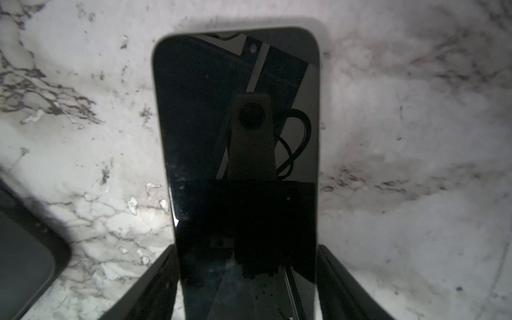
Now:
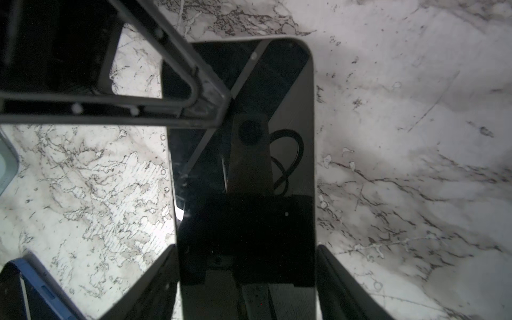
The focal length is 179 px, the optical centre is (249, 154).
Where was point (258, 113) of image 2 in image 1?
moved
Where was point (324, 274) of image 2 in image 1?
on the gripper
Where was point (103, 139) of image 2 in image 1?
out of view
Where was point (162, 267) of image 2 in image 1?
on the gripper
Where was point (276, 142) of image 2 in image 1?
moved
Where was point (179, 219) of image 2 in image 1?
moved
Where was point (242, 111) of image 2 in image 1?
moved
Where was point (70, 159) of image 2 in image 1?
out of view
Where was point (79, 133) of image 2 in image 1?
out of view
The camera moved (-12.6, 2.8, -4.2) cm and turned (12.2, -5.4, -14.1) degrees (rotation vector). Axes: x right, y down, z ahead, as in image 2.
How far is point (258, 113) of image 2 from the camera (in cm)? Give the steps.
Match in image 1: it moved, so can't triangulate
Depth ≈ 8.3 cm
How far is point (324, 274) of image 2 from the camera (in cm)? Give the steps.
Match in image 1: it moves with the camera, so can't triangulate
Depth ≈ 8.5 cm
